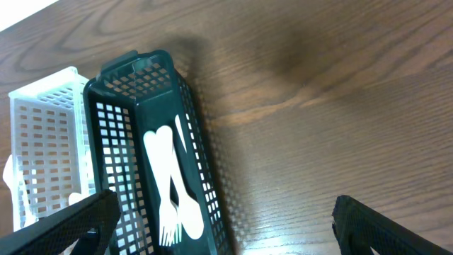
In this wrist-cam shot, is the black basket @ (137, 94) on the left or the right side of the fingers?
left
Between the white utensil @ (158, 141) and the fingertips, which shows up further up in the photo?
the white utensil @ (158, 141)
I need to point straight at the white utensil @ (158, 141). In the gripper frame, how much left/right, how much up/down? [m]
left by 0.095m and down by 0.083m
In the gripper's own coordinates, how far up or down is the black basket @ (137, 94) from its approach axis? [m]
down by 0.025m
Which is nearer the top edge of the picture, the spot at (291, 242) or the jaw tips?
the jaw tips
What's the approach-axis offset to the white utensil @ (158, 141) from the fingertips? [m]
about 0.215m
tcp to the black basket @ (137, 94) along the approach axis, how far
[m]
about 0.250m
